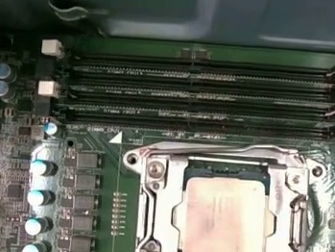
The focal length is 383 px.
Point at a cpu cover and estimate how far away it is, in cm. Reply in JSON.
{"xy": [289, 205], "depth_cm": 18.7}
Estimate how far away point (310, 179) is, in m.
0.19
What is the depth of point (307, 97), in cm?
19.3
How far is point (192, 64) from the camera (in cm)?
19.3
